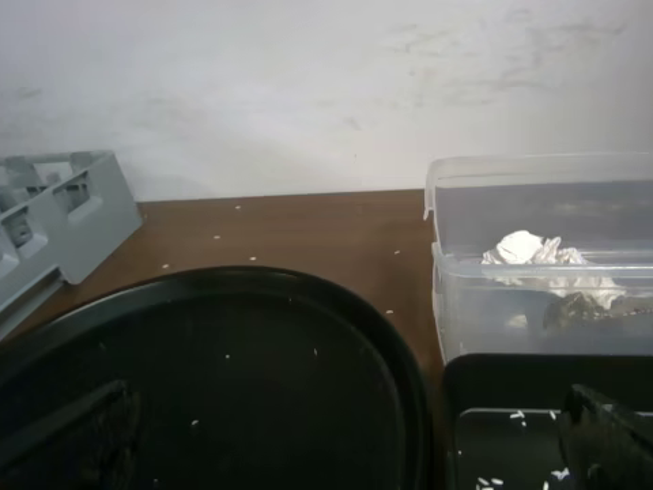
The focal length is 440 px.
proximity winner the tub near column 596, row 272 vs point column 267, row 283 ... The tub near column 596, row 272
